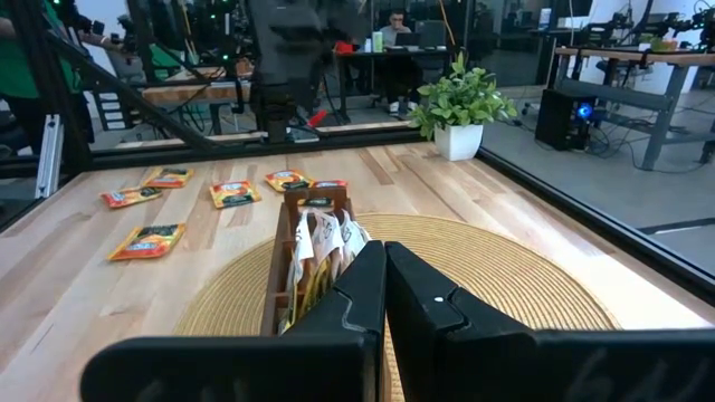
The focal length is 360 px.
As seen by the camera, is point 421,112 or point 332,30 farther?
point 421,112

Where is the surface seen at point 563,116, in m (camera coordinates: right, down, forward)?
(1.877, -0.768, 3.290)

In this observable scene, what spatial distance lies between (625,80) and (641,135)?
22.08 inches

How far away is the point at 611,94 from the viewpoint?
311.2 cm

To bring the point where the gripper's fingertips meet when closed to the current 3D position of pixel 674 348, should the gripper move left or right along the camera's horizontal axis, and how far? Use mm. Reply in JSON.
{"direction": "right", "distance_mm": 20}

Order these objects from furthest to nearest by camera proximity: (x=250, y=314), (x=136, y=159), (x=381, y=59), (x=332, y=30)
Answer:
(x=381, y=59), (x=136, y=159), (x=332, y=30), (x=250, y=314)

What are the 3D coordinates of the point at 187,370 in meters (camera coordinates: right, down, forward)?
(-0.016, 0.016, 0.034)

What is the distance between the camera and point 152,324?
1.032 ft

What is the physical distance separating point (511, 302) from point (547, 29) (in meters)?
4.461

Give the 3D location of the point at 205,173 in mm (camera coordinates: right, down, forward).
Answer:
(-271, -49, 646)

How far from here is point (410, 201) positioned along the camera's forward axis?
0.522 m

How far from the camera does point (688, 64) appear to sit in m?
2.456

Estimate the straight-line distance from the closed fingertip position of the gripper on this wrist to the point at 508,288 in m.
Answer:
0.279

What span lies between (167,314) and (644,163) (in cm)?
367.8

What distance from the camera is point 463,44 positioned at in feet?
14.812

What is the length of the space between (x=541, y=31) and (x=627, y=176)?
2243mm

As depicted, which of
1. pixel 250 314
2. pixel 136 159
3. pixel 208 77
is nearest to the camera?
pixel 250 314

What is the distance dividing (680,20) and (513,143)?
70.08 inches

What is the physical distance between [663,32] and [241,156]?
4.281m

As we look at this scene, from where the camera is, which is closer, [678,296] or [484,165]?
[678,296]

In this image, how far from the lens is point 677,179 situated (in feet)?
8.801

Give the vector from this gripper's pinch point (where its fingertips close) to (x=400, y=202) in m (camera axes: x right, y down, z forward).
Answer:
(0.051, -0.016, 0.410)

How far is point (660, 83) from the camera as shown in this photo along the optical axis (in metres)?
3.026

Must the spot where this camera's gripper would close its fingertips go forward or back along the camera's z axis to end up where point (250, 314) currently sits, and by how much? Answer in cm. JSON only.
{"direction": "forward", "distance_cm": 21.5}

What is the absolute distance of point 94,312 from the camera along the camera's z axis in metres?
0.331

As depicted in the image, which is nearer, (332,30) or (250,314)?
(250,314)

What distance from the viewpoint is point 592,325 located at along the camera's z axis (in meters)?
0.298
